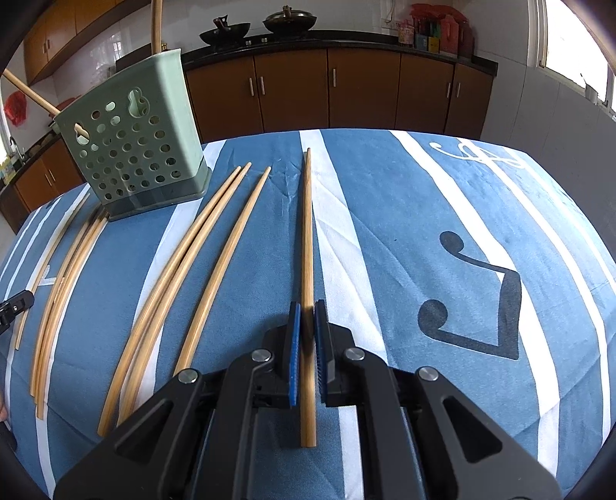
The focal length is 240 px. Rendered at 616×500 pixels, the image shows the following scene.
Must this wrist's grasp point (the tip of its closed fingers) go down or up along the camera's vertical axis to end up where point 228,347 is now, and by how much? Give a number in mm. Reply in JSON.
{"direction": "down", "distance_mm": 18}

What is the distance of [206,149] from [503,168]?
439 mm

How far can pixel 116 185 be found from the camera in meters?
0.176

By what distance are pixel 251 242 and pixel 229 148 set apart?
17.9cm

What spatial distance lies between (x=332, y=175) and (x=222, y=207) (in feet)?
0.353

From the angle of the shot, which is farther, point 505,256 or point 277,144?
point 277,144

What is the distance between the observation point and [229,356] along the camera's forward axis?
116mm

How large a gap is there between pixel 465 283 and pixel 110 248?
30.9cm

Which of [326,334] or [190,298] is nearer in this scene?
[326,334]

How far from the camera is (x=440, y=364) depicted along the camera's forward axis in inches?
4.17

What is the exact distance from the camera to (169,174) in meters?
0.187

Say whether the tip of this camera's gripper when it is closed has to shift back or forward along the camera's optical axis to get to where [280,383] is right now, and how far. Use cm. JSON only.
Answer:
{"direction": "back", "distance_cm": 5.9}

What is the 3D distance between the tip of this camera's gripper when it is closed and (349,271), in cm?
4.0

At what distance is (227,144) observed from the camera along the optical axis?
290 millimetres

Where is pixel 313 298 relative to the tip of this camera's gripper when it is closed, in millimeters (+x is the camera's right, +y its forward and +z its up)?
(2, 7, 8)

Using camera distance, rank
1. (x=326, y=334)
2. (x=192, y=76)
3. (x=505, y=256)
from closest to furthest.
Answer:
(x=326, y=334) < (x=505, y=256) < (x=192, y=76)

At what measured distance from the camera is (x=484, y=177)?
0.232 m

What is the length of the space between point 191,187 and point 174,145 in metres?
0.048

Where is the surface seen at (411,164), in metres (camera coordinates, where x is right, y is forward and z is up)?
(0.118, 0.241, 0.097)

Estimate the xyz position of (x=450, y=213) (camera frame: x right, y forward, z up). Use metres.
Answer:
(0.129, 0.186, 0.033)

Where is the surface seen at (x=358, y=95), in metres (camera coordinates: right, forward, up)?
(0.286, 1.122, 0.878)

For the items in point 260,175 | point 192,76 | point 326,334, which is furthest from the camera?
point 192,76

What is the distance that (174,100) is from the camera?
14.0 centimetres

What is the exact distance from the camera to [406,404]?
0.063m

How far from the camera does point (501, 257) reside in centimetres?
15.0

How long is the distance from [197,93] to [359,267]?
1380mm
